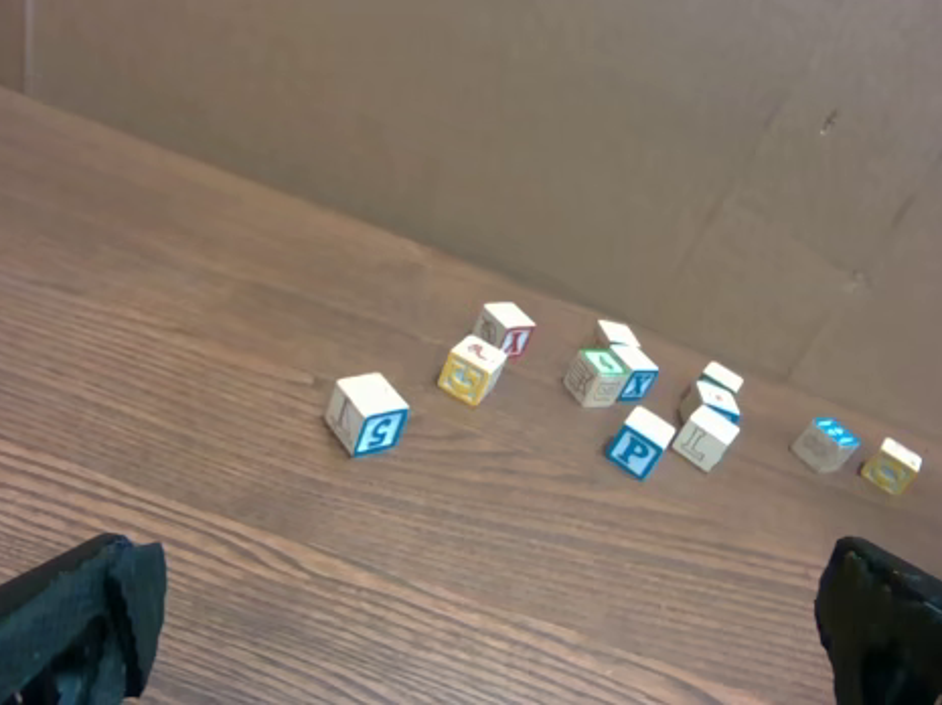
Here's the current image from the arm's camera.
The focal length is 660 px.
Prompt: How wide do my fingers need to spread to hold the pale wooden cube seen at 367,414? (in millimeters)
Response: 39 mm

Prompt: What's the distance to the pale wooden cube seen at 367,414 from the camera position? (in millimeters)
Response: 340 mm

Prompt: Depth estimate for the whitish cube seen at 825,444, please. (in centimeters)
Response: 51.2 cm

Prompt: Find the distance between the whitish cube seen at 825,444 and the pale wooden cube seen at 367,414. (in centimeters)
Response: 37.7 cm

